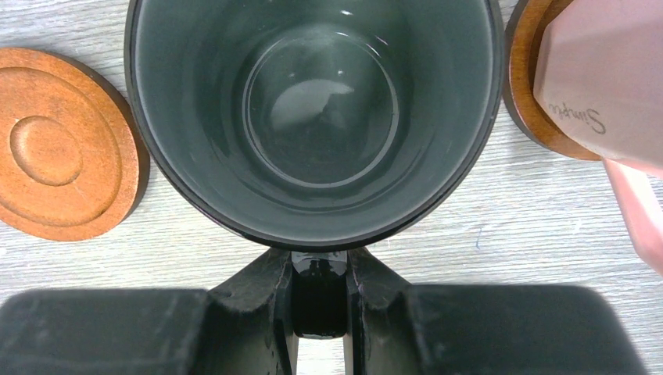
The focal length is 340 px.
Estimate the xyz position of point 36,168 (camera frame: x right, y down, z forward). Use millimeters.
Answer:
(-169, -14, 194)

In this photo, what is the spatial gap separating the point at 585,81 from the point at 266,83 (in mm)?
119

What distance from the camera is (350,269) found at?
3.80 inches

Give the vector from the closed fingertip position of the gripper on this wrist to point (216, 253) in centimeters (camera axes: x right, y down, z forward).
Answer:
(-6.8, 2.2, 6.8)

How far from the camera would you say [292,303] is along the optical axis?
10.8 cm

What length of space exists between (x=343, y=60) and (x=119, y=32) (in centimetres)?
12.3

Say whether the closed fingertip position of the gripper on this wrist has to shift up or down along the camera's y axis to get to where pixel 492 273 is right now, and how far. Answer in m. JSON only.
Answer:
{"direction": "down", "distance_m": 0.035}

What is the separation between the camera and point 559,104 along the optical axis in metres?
0.14

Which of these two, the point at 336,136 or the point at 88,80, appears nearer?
the point at 336,136

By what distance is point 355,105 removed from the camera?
14.9 centimetres

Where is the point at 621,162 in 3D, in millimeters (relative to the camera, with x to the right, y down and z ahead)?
(111, -11, 126)

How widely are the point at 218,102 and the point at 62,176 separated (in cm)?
14.2

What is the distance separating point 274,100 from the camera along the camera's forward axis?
14.7 cm

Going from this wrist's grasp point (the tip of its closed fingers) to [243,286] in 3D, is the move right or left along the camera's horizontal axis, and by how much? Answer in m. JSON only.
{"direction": "left", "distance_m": 0.017}

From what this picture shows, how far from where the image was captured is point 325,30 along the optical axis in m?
0.14

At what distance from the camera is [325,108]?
0.15 metres

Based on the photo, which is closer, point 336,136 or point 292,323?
point 292,323

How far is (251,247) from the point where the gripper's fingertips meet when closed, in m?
0.08

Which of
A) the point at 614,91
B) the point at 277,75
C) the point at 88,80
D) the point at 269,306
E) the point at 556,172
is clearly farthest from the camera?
the point at 556,172

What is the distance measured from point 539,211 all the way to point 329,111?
0.476ft

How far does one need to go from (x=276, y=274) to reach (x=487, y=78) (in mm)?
73

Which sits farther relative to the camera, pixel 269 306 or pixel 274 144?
pixel 274 144

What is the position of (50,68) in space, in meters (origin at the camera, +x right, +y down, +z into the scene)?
(-0.141, -0.063, 0.170)

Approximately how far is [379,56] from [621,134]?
0.09 meters

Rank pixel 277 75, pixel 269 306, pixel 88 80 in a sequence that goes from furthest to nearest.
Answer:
pixel 88 80
pixel 277 75
pixel 269 306

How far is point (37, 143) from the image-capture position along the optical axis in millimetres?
189

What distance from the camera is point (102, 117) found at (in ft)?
0.59
